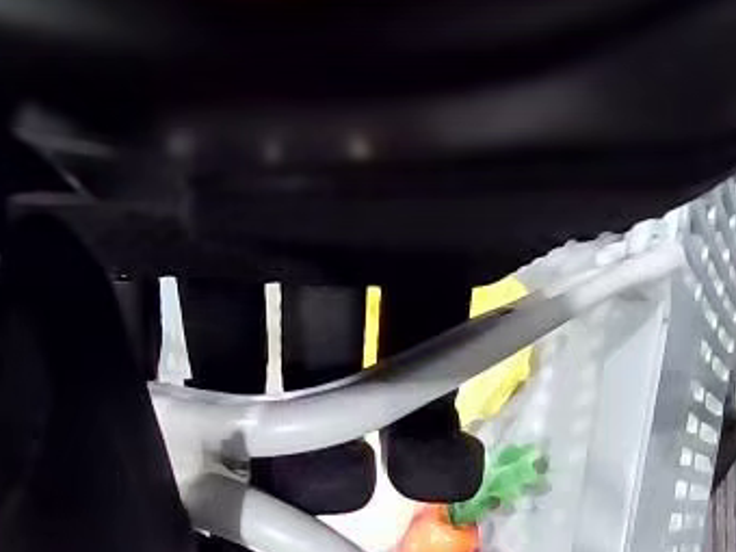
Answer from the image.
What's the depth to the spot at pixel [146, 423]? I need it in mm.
61
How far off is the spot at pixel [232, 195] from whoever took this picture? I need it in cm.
5.4
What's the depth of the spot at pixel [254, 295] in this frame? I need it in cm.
11.0
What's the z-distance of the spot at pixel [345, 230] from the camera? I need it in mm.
61
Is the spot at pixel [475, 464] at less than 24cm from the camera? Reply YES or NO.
YES.
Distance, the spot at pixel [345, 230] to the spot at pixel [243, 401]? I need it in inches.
1.8
